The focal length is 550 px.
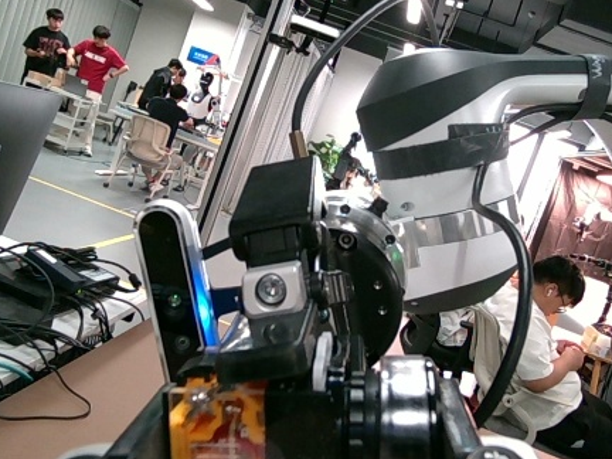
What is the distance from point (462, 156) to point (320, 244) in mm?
229

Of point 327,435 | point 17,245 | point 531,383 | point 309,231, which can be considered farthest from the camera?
point 531,383

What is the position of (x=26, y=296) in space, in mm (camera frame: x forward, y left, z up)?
(1113, 543, -129)

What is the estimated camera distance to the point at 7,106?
98.8cm

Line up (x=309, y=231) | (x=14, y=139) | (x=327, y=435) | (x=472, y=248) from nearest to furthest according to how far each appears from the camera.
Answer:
(x=327, y=435) < (x=309, y=231) < (x=472, y=248) < (x=14, y=139)

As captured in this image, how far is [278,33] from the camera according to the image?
1323mm

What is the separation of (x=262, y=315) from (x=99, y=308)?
1.170 meters

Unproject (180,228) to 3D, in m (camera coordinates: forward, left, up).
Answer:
(0.183, 0.041, 0.000)

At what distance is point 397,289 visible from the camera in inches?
10.20

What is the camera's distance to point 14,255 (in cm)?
119.0

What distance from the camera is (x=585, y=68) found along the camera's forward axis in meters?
0.378

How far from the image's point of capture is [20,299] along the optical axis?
1109 mm

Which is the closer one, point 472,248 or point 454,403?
point 454,403

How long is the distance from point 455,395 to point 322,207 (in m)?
0.069

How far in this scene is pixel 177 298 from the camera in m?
0.185

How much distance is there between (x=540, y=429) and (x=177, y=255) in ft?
6.470

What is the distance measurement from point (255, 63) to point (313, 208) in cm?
125.6

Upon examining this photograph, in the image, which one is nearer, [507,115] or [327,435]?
[327,435]

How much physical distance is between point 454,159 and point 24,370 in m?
0.851

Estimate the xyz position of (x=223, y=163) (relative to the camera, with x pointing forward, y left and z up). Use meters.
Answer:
(1.386, 0.205, 0.166)

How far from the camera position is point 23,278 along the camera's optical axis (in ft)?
3.756

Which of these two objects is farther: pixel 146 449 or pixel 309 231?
pixel 309 231

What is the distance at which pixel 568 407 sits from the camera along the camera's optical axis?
1831 mm
